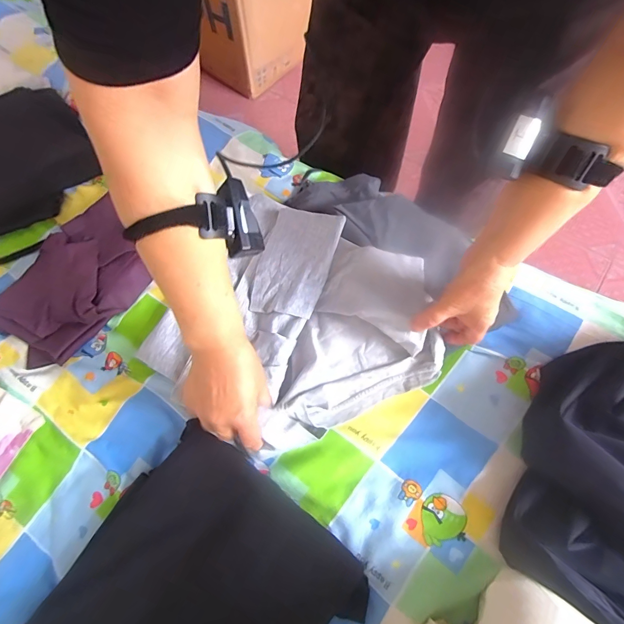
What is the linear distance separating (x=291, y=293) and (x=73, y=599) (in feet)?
1.241

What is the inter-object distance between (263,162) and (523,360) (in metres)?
0.467

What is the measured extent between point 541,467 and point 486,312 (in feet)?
0.581

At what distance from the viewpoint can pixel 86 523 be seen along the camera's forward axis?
16.73 inches

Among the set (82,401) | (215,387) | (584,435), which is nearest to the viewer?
(215,387)

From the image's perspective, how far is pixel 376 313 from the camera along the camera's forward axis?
0.445 metres

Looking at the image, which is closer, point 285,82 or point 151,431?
point 151,431

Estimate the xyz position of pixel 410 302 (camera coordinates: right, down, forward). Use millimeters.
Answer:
(120, -12, 454)

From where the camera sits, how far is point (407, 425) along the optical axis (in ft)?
1.506

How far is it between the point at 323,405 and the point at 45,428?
35.0cm

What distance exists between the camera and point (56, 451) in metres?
0.460

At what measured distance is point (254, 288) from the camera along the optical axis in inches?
19.64

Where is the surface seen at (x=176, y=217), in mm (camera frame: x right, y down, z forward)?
(-100, -70, 276)

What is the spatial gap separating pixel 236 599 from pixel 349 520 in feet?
0.444

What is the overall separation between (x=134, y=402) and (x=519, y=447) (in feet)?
1.562

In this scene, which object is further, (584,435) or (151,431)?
(151,431)

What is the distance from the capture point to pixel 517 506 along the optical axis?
395 millimetres

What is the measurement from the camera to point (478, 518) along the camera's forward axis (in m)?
0.414

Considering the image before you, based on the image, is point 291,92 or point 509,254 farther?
point 291,92

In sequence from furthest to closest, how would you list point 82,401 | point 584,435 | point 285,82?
1. point 285,82
2. point 82,401
3. point 584,435

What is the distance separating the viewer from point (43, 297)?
20.15 inches

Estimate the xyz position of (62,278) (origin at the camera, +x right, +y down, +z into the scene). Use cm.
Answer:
(-34.8, -4.7, 52.1)

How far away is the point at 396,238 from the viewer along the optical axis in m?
0.502
